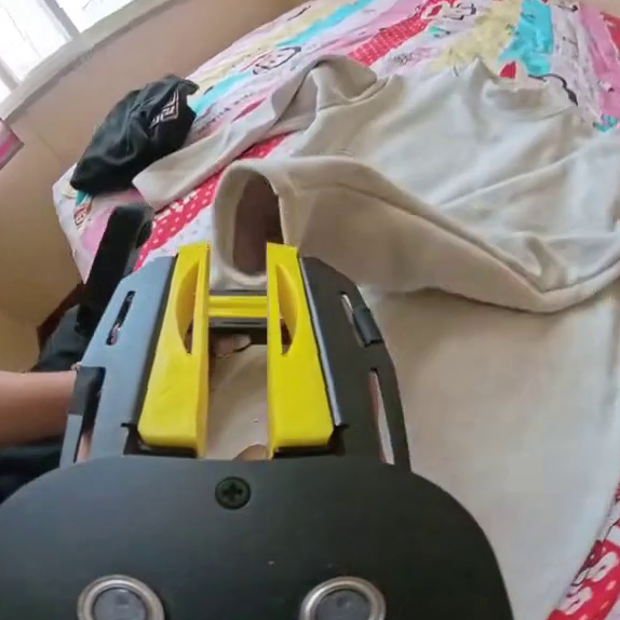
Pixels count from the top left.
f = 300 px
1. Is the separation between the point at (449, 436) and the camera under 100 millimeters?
No
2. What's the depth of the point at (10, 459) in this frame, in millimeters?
227 millimeters
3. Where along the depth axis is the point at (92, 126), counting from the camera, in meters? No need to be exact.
0.89 meters
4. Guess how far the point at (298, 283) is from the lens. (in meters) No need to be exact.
0.10 meters
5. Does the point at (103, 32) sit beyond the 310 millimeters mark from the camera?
Yes
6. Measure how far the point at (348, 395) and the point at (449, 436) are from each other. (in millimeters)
167 millimeters
